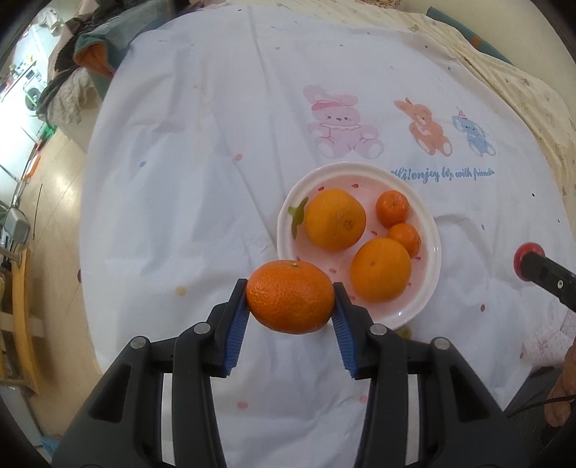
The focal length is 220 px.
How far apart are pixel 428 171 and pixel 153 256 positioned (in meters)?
0.38

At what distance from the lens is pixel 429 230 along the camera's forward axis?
240 mm

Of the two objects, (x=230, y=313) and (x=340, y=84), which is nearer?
(x=230, y=313)

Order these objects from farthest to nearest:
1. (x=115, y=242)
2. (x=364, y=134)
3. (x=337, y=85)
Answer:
(x=337, y=85) → (x=364, y=134) → (x=115, y=242)

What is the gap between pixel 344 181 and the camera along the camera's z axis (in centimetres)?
26.6

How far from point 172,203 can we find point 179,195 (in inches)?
0.47

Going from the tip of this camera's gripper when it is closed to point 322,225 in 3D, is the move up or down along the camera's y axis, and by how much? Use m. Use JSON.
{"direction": "up", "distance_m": 0.040}

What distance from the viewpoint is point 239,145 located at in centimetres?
26.9

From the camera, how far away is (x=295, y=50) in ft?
1.16

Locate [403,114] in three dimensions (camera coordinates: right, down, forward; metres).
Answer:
(0.206, -0.211, 0.322)

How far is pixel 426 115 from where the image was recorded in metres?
0.33

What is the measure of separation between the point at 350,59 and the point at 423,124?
221 mm

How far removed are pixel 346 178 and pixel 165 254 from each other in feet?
0.74

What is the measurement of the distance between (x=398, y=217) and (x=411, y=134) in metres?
0.18

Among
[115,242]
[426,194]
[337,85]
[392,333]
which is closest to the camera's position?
[392,333]

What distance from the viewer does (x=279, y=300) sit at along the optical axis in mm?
92

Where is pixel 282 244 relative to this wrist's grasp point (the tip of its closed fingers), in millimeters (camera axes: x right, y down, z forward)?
(-6, -22, 86)

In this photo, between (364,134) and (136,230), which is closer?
(136,230)

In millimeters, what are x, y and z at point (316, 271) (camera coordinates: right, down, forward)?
(13, 20, 106)

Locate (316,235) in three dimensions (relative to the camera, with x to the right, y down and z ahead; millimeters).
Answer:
(26, 4, 211)

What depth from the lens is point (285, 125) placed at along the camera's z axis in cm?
28.9

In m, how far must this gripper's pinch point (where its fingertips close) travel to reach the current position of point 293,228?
0.11

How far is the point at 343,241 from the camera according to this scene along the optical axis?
209 mm

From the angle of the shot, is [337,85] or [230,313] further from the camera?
[337,85]

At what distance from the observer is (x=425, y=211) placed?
0.25m

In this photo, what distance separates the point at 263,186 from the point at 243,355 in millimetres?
183

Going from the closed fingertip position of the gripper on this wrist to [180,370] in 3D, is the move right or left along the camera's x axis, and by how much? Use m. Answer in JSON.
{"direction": "left", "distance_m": 0.033}
